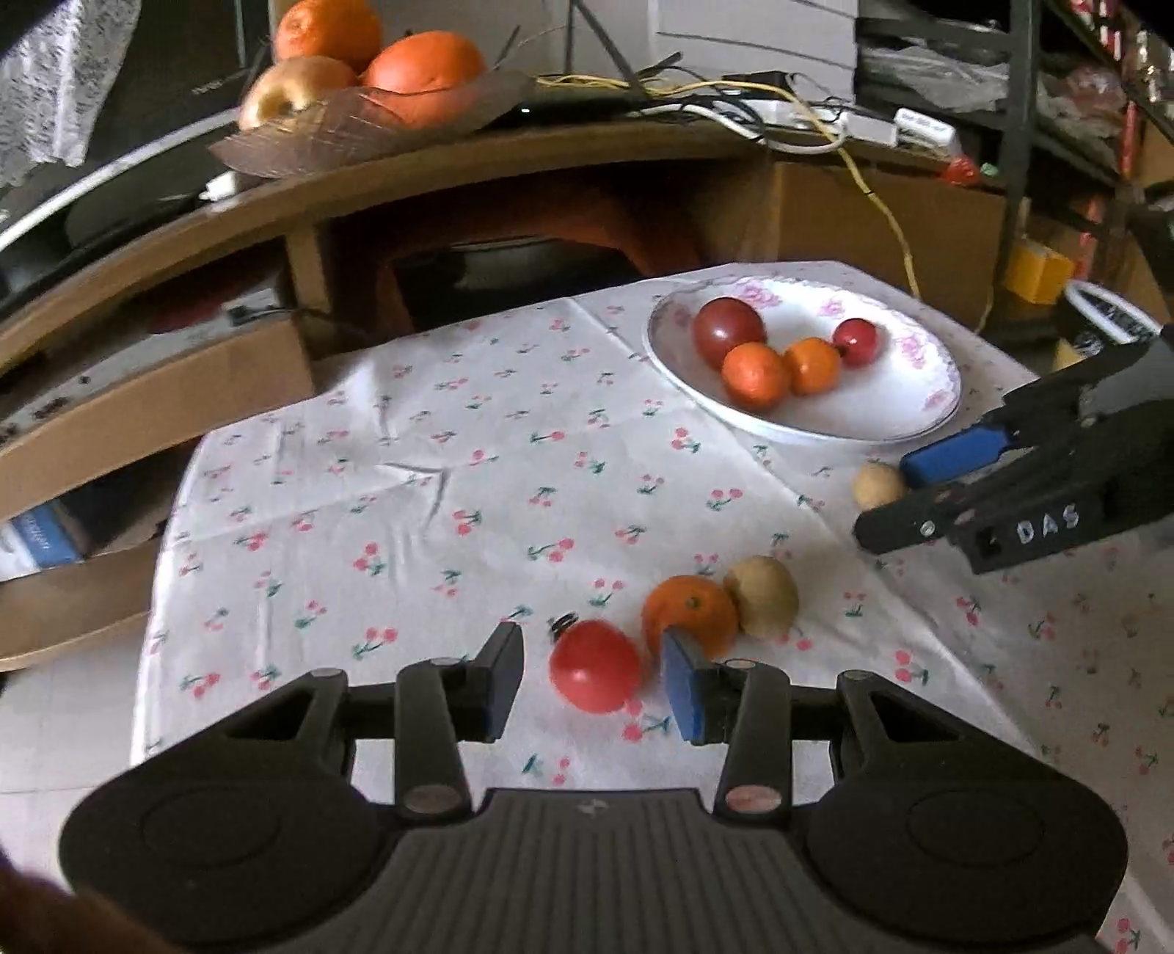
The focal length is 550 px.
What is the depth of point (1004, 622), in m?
0.176
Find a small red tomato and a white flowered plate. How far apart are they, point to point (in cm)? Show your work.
Small red tomato: at (596, 667), depth ≈ 15.7 cm
White flowered plate: at (886, 402), depth ≈ 27.7 cm
Difference in the image plane ≈ 19.9 cm
Depth difference = 27.7 - 15.7 = 12.0 cm
Straight-line distance = √(difference in the image plane² + depth difference²) = √(19.9² + 12.0²) = 23.2 cm
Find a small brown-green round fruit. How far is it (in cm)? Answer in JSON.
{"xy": [760, 584], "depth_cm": 17.6}
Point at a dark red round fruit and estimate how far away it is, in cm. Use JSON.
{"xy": [727, 323], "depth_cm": 27.9}
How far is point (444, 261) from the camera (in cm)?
41.9
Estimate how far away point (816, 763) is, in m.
0.149
